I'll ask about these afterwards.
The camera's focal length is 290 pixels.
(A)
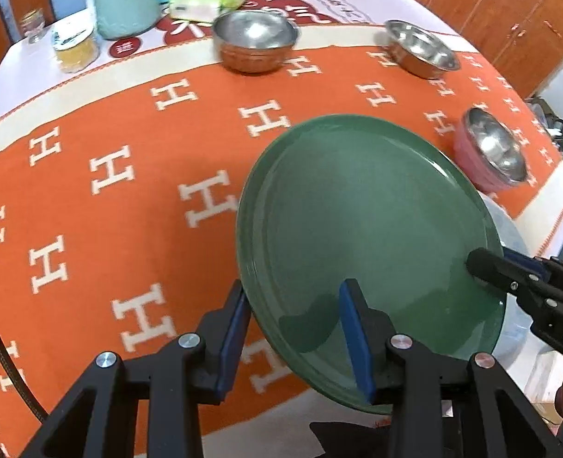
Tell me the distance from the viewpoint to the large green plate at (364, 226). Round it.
15cm
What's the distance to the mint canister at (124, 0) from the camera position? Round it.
27cm
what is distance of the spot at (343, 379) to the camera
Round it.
11cm
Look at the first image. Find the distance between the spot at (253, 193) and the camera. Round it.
13cm
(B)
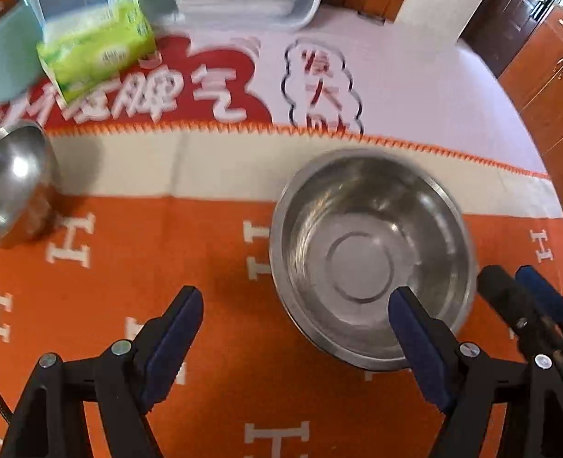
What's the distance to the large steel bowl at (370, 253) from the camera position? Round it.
22cm
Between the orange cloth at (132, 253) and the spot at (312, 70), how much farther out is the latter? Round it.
10cm
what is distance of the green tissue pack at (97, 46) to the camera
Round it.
21cm
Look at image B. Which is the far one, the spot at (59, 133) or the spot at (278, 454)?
The spot at (59, 133)
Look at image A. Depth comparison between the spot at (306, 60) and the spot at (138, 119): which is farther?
The spot at (306, 60)
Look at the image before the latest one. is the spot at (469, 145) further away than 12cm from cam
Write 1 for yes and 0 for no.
1
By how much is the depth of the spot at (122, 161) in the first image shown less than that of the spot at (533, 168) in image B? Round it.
6cm
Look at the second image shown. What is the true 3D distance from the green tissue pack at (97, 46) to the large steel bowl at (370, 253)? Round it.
35cm
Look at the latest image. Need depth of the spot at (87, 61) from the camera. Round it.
21cm
